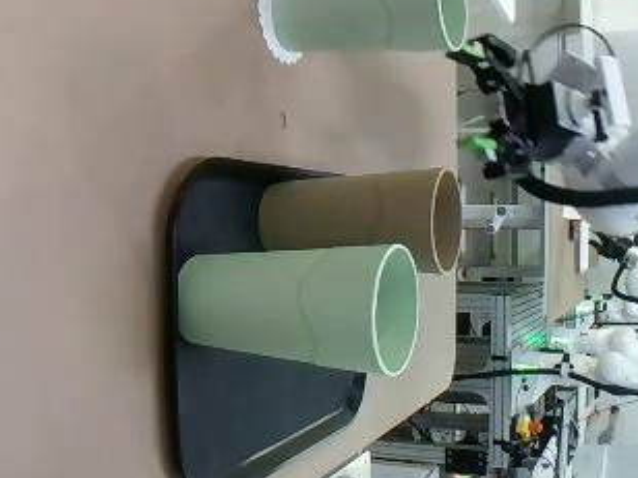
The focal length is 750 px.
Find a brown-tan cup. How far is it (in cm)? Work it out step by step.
Pixel: (394, 207)
Edges: (259, 220), (460, 220)
Span in the image = 460 - 259 = 201 px
True span ~ 16.4 cm
Distance = focal length * true span / span in the image = 750 * 16.4 / 201 = 61.2 cm
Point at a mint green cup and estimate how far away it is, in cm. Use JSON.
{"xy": [338, 309], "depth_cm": 43.5}
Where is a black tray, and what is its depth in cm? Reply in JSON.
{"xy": [247, 412], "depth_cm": 60.6}
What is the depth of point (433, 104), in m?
1.016
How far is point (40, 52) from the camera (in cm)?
36.5
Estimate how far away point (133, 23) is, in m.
0.434
